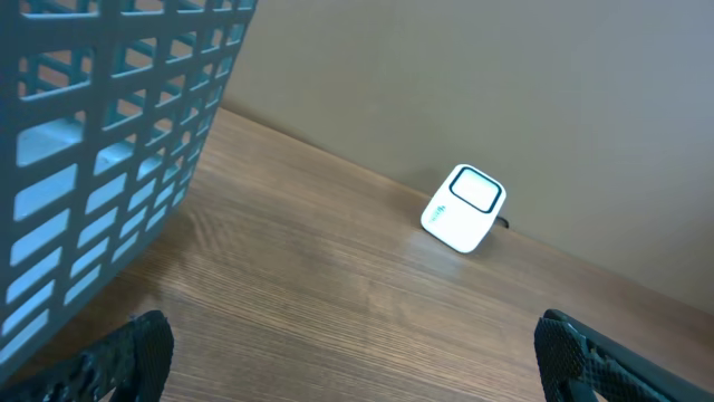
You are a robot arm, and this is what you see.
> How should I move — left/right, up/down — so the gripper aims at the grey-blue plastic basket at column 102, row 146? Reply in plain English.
Needs 0.104 metres left and 0.028 metres up to point at the grey-blue plastic basket at column 102, row 146.
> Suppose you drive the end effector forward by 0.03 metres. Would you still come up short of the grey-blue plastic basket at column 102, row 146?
yes
